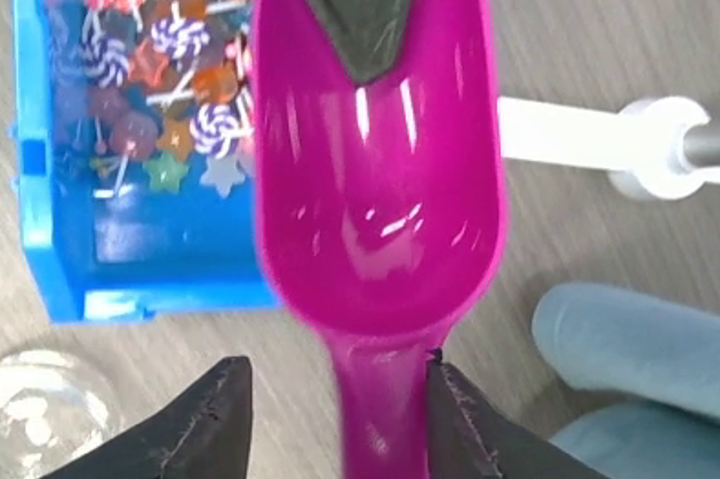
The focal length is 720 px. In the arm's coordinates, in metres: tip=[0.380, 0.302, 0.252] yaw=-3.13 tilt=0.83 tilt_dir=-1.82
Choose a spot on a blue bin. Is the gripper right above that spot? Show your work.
Blue bin: pixel (134, 255)
Where the gripper would land: (237, 300)
Offset right in the image ~ -0.045 m
Offset up in the image ~ 0.019 m
Image right, in the arm's axes = (cos(yaw), sin(yaw)) = (cos(-3.13), sin(-3.13)) = (-1.000, -0.012)
Image up, in the arm's axes = (-sin(yaw), cos(yaw)) = (0.012, -1.000)
Move = offset right * image right + offset up * image up = -0.045 * (-1.000, -0.012) + 0.019 * (0.012, -1.000) = (0.045, -0.018) m
New position = tip + move = (0.380, 0.302) + (0.045, -0.018) = (0.425, 0.284) m
Distance to move = sqrt(0.045**2 + (-0.018)**2) = 0.048 m
Lined up (within 0.02 m)? 0.048 >= 0.02, so no
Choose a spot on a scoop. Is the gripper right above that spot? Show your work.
Scoop: pixel (381, 196)
Where the gripper would land: (237, 300)
Offset right in the image ~ 0.018 m
Offset up in the image ~ 0.039 m
Image right, in the arm's axes = (cos(yaw), sin(yaw)) = (cos(-3.13), sin(-3.13)) = (-1.000, -0.012)
Image up, in the arm's axes = (-sin(yaw), cos(yaw)) = (0.012, -1.000)
Move = offset right * image right + offset up * image up = 0.018 * (-1.000, -0.012) + 0.039 * (0.012, -1.000) = (-0.018, -0.039) m
New position = tip + move = (0.380, 0.302) + (-0.018, -0.039) = (0.362, 0.263) m
Distance to move = sqrt((-0.018)**2 + (-0.039)**2) = 0.043 m
Lined up (within 0.02 m)? 0.043 >= 0.02, so no
